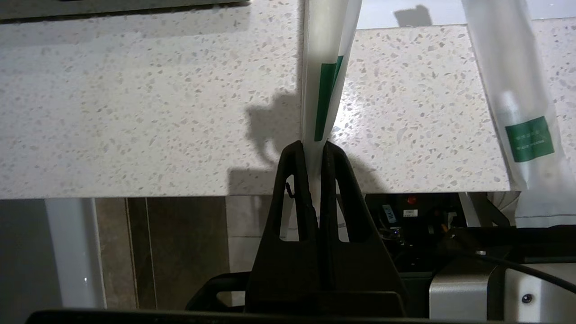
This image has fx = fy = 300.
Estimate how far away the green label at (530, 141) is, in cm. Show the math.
Real size ≈ 2.7 cm
Edges: (525, 122), (535, 157)
Size in pixels = √((535 - 525)² + (157 - 122)²) = 36 px
Depth = focal length · real size / size in pixels = 300 · 2.7 / 36 = 22.5 cm
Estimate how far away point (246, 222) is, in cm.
116.8
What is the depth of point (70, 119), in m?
0.251
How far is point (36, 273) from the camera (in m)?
0.527
